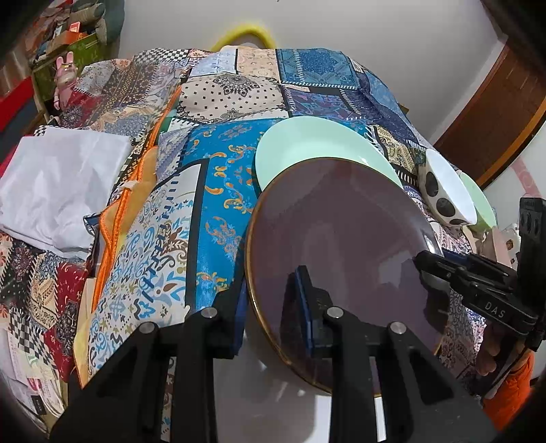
Prompt: Point 289,264 and point 101,253: how much farther off is the second one?
(1) 16.4 centimetres (2) 8.5 centimetres
Response: 2

Prompt: Point 408,233 and point 250,271: which of them is farther from the lens?
(1) point 250,271 (2) point 408,233
Response: 2

Prompt: Which one is deeper in the image, point 393,301 or point 426,160?
(1) point 426,160 (2) point 393,301
Response: 1

Prompt: the depth at point 330,354?
(1) 58.4 centimetres (2) 13.6 centimetres (3) 28.1 centimetres (4) 6.5 centimetres
Response: 4

Prompt: Now find how far point 426,160 is from point 289,264.
(1) 19.0 centimetres (2) 26.7 centimetres
Response: 2

